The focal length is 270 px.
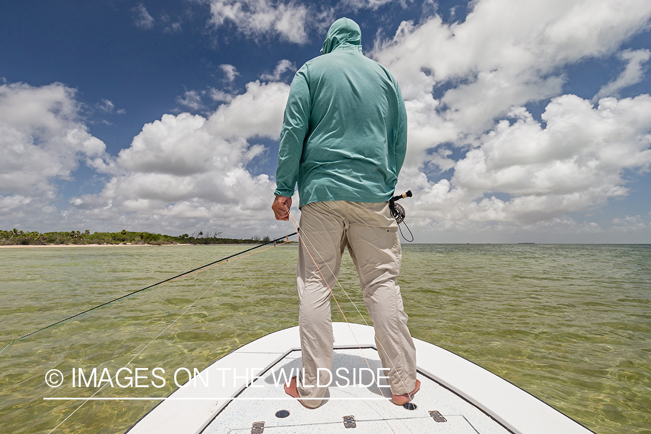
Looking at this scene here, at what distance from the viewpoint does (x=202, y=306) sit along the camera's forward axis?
4.90 m

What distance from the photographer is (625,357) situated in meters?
2.92

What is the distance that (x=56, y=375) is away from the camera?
247 centimetres

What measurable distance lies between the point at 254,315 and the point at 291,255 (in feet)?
71.5

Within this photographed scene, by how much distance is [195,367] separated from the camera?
2.59 m

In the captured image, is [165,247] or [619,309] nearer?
[619,309]

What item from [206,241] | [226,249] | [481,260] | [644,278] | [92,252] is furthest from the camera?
[206,241]

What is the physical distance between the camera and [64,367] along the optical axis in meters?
2.63

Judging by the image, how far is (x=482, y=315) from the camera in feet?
14.5

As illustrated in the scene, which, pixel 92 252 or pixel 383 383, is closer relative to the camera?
pixel 383 383

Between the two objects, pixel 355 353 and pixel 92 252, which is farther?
pixel 92 252

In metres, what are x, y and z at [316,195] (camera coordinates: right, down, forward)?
(-0.05, -0.12, 1.57)

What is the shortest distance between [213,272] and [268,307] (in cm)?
624

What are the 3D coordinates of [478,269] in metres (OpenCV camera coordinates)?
(7.19, 2.46, 12.67)

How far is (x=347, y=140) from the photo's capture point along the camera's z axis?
1.58 metres

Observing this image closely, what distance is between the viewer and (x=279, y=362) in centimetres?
197

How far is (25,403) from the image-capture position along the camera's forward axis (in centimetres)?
209

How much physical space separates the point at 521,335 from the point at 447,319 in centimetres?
95

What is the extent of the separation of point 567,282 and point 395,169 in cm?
994

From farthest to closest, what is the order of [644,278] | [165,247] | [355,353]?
1. [165,247]
2. [644,278]
3. [355,353]

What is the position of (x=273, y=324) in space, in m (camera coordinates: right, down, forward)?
(-0.75, 1.56, 3.93)

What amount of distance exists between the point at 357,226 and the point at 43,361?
3.58m

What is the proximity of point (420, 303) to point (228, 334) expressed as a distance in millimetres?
3576
